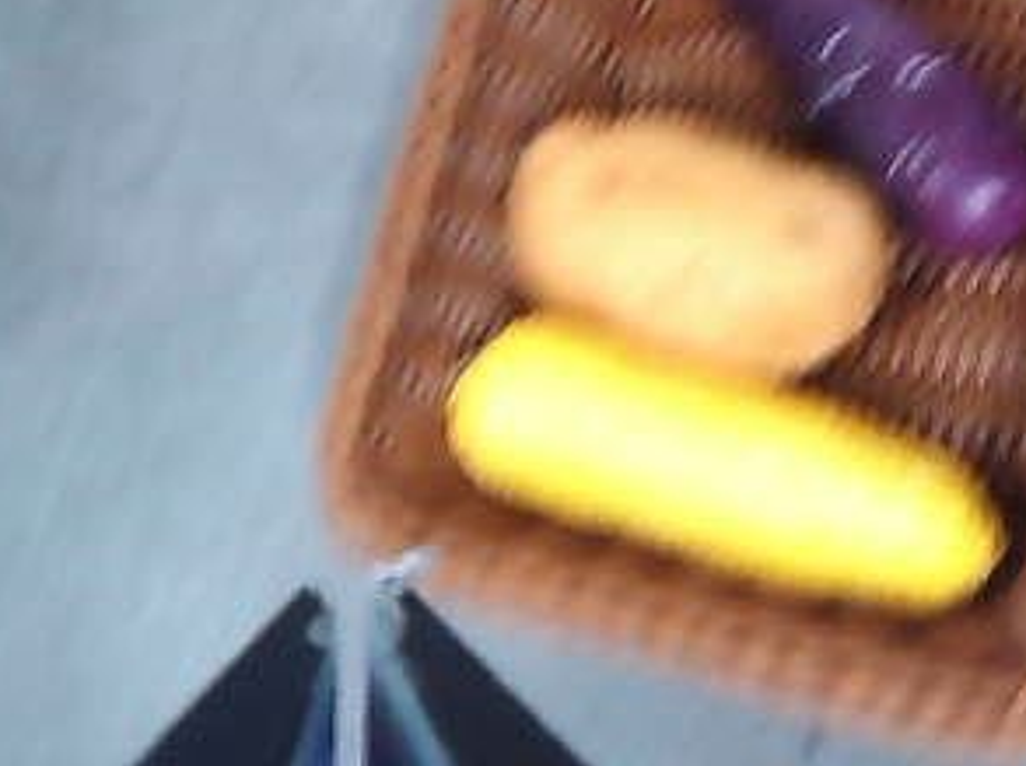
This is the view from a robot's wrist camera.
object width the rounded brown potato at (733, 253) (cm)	5
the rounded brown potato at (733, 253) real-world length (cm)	9
